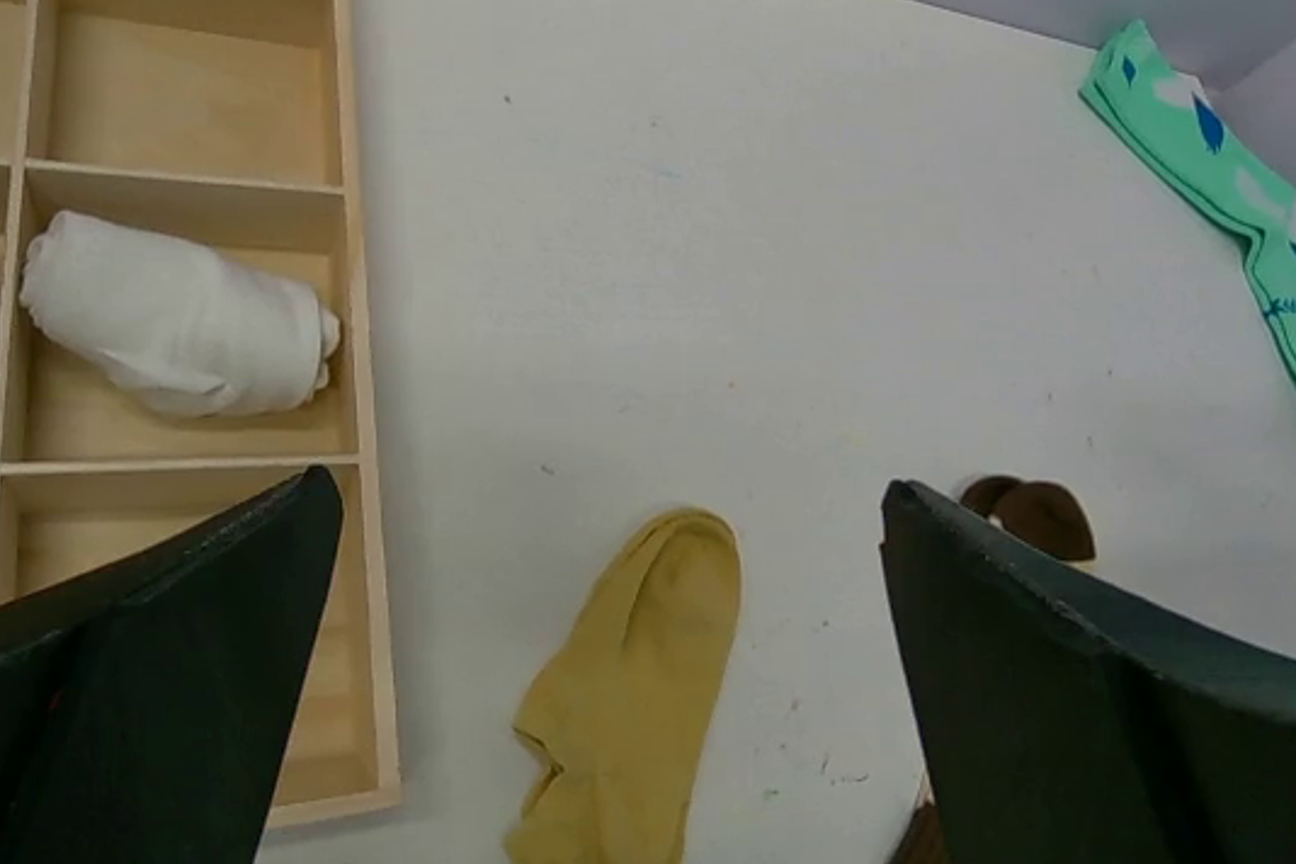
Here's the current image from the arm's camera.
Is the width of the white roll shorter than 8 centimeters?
Yes.
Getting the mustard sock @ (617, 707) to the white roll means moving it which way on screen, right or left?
Left.
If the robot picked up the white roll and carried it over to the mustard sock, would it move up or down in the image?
Down.
